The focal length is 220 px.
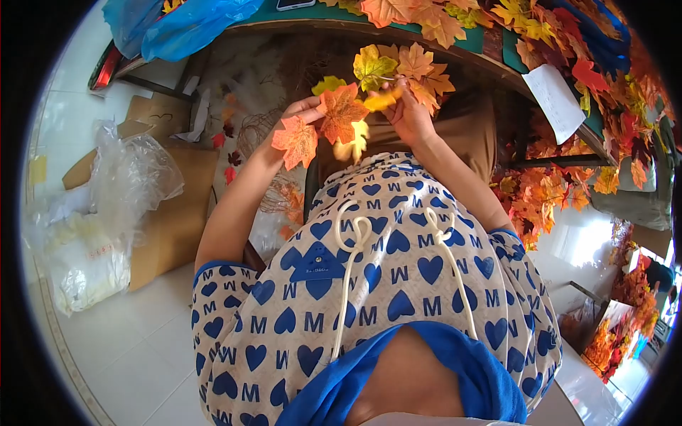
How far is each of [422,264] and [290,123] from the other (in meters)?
0.24

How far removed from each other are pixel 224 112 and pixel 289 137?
1.15 metres

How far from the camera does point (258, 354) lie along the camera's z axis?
0.511 feet

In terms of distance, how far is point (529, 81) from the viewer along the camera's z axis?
0.771 ft

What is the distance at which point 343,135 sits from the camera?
297mm

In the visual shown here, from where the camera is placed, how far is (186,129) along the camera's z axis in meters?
1.09

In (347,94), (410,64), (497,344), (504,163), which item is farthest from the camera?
(504,163)

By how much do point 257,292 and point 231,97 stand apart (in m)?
1.26

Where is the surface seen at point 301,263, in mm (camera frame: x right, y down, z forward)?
(-56, 50, 221)

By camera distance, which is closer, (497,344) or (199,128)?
(497,344)

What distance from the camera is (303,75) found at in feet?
2.63

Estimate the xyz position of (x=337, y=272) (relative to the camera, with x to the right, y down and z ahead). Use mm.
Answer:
(-17, 55, 209)

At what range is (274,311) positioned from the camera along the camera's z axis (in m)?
0.19

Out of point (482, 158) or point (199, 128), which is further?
point (199, 128)

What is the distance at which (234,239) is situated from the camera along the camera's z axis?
0.30 m

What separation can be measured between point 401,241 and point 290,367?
0.538 ft

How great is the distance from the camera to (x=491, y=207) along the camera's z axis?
31.8cm

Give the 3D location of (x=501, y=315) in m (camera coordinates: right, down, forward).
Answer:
(0.133, 0.090, 0.150)

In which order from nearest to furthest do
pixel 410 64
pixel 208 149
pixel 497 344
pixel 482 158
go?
pixel 497 344
pixel 410 64
pixel 482 158
pixel 208 149

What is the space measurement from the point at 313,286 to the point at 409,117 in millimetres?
297

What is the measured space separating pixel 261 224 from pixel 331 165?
734 mm

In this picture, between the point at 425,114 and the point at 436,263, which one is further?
the point at 425,114

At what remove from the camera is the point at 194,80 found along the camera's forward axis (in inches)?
40.41
